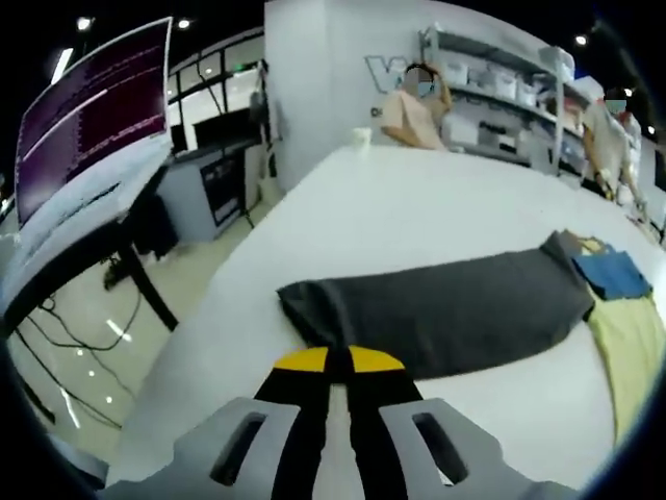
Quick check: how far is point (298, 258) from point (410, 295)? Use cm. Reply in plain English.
Around 12.0 cm, point to point.
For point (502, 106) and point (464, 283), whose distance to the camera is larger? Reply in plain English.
It would be point (502, 106).
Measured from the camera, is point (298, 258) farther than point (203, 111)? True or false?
False
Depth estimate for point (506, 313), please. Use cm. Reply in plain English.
I'd estimate 14.6 cm.
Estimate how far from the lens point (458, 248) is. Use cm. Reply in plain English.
I'd say 23.1 cm.
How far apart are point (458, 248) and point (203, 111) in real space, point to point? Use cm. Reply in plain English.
They're about 390.5 cm apart.
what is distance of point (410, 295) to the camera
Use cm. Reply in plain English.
The camera is 17.7 cm from point (410, 295).
